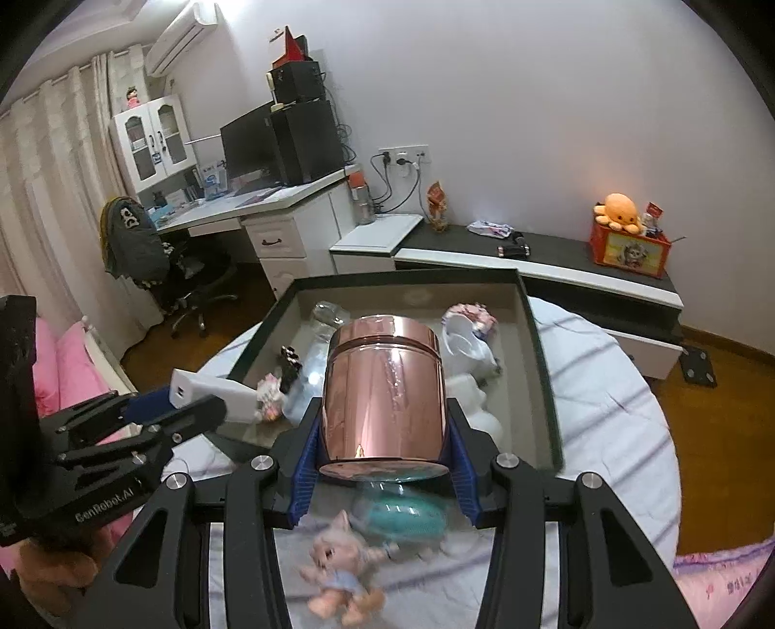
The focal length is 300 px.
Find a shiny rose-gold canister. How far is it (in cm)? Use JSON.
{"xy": [383, 394], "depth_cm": 9.1}
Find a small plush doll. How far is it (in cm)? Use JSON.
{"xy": [340, 553], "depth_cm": 14.3}
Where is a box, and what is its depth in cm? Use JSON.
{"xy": [633, 258], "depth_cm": 78.3}
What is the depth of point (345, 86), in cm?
102.0
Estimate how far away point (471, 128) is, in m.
0.97
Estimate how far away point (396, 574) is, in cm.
15.1
